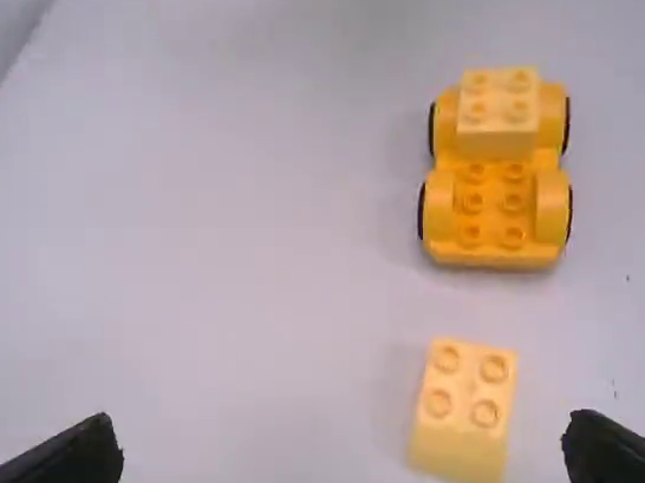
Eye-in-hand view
The straight-line distance between the gripper tips and the yellow block at (457,443) is 3.1 in.
